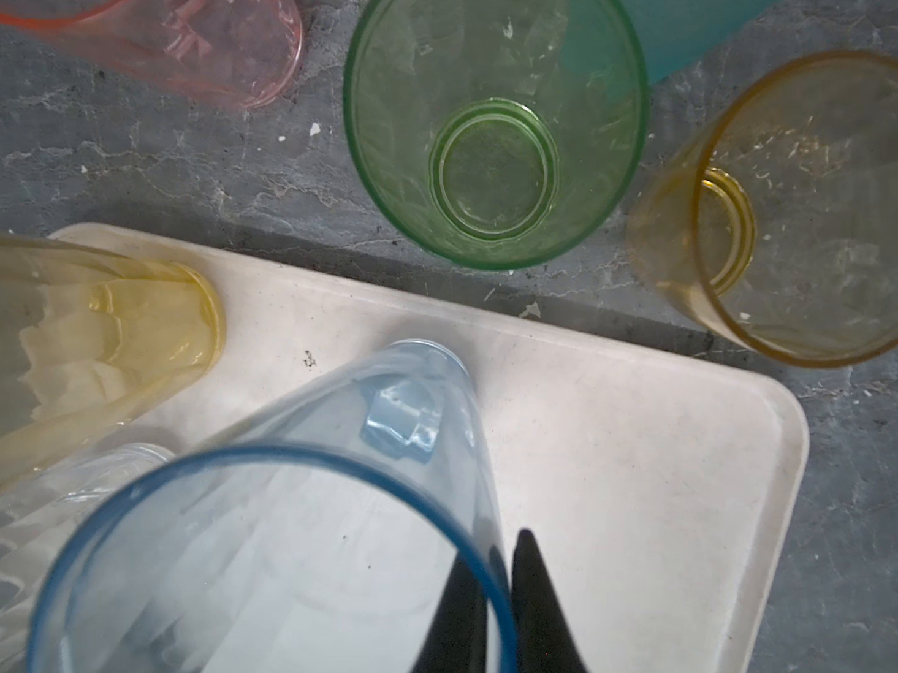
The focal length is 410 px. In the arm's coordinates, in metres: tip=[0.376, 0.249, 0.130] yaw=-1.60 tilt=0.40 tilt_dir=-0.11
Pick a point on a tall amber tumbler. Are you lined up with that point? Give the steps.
Tall amber tumbler: at (75, 332)
Spot straight below the gripper: (508, 547)
Error right in the picture ≈ -0.128 m
Error up in the picture ≈ 0.042 m
Picture right, in the arm's axes = (cos(yaw), sin(yaw)) = (cos(-1.60), sin(-1.60)) = (-0.029, -1.000)
Picture up, in the arm's axes = (-sin(yaw), cos(yaw)) = (1.000, -0.029)
Move = error right × picture right + error up × picture up = -0.128 × (-0.029, -1.000) + 0.042 × (1.000, -0.029) = (0.046, 0.127) m
New position = tip + move = (0.376, 0.249) + (0.046, 0.127) = (0.422, 0.376) m
Distance to move = √(0.046² + 0.127²) = 0.135 m
Lined up (within 0.02 m)? 0.135 ≥ 0.02, so no
